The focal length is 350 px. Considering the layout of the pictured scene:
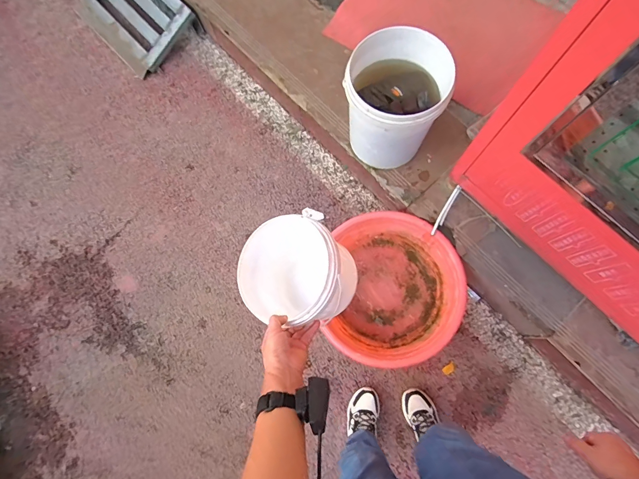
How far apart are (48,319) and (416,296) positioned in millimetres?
1413

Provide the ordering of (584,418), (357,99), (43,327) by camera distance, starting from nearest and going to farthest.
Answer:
1. (357,99)
2. (584,418)
3. (43,327)

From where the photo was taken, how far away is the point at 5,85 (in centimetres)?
153.4

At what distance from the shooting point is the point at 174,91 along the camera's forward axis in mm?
1552

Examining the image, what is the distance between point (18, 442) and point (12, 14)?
1.801 meters

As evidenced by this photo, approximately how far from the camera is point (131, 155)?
149.8cm

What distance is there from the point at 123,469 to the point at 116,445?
86mm

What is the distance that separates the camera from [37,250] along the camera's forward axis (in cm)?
141.3

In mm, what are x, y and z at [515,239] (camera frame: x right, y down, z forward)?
(649, -1, 1172)

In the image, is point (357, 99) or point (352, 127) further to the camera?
point (352, 127)

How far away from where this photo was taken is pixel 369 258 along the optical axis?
135.0cm

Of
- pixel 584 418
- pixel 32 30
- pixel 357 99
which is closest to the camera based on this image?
pixel 357 99

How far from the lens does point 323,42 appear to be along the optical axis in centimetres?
147.3

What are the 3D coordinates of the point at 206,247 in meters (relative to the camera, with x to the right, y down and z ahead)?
(-0.453, 0.032, 1.422)

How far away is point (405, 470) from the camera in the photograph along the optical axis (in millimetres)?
1202

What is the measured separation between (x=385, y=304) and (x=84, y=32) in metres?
1.793

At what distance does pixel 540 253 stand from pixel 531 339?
0.316 m

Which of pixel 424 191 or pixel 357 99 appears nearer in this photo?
pixel 357 99

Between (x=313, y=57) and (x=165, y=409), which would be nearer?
(x=165, y=409)

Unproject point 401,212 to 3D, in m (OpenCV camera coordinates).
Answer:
(0.294, -0.098, 1.263)

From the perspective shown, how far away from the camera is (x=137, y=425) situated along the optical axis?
1.273m

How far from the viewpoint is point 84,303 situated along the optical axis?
1.377 m

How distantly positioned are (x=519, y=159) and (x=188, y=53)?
1.425 meters
